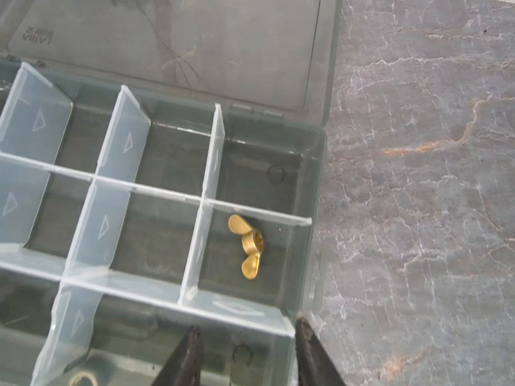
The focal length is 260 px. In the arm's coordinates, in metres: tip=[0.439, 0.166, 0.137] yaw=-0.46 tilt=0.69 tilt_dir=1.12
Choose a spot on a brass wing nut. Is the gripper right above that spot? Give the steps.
Brass wing nut: pixel (251, 237)
Going straight down, the gripper lands at: (248, 299)
Offset right in the picture ≈ 0.001 m
Offset up in the picture ≈ 0.045 m
Picture right, in the arm's axes = (cos(yaw), sin(yaw)) = (cos(-0.46), sin(-0.46)) = (0.896, -0.444)
Picture up, in the arm's axes = (-sin(yaw), cos(yaw)) = (0.444, 0.896)
Move = offset right * picture right + offset up * picture up = 0.001 * (0.896, -0.444) + 0.045 * (0.444, 0.896) = (0.021, 0.040) m
New position = tip + move = (0.439, 0.166) + (0.021, 0.040) = (0.460, 0.206) m
Length of the move = sqrt(0.021^2 + 0.040^2) = 0.045 m
Lined up (within 0.02 m)? 0.045 >= 0.02, so no
